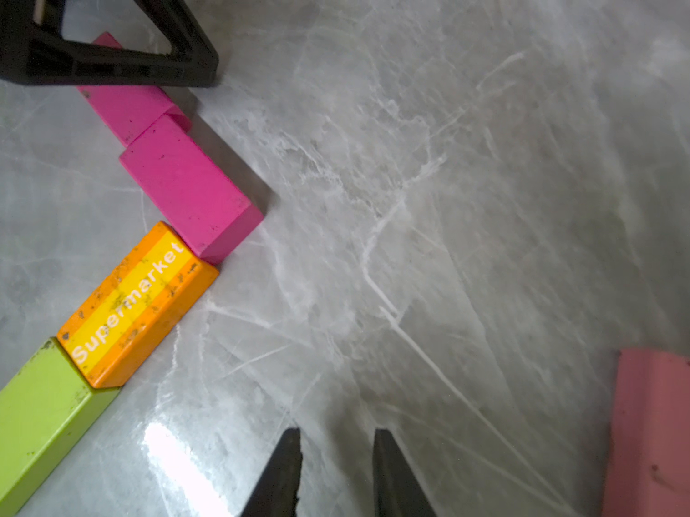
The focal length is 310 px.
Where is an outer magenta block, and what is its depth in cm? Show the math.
Pixel: (200, 201)
Endpoints: (138, 137), (238, 244)
Size in pixels = √((238 − 138)² + (244 − 137)²) = 146 px
True size ≈ 6.2 cm
Distance from the camera = focal length × true size ÷ size in pixels = 310 × 6.2 ÷ 146 = 13.2 cm
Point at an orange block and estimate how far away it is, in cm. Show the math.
Pixel: (128, 315)
Endpoints: (103, 282), (164, 336)
Size in pixels = √((164 − 103)² + (336 − 282)²) = 81 px
True size ≈ 3.1 cm
Distance from the camera = focal length × true size ÷ size in pixels = 310 × 3.1 ÷ 81 = 11.9 cm
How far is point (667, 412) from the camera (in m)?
0.091
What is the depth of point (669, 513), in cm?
8.6
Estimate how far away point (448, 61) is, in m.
0.142
